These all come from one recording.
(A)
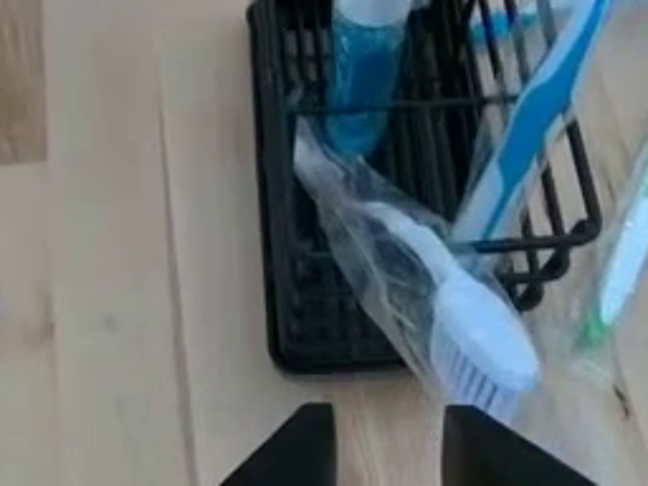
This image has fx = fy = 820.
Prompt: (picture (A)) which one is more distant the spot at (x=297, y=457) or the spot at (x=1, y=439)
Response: the spot at (x=1, y=439)

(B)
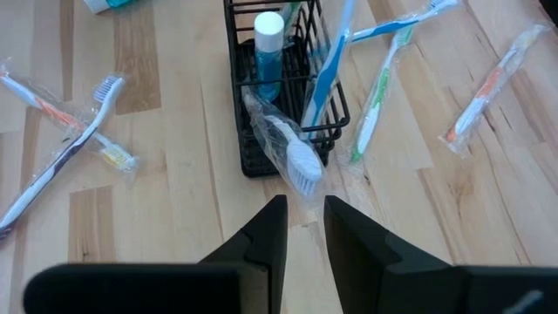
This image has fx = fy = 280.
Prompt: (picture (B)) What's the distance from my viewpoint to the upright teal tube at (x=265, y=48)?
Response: 219 mm

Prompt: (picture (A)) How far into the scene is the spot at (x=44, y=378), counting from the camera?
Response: 270 mm

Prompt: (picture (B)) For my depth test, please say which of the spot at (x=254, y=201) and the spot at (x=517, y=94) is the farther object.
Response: the spot at (x=517, y=94)

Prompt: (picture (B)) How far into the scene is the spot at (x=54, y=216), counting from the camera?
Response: 253 mm

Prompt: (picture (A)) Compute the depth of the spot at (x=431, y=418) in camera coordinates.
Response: 273 mm

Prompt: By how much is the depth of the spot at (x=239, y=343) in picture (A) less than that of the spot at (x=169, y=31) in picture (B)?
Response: 46 mm

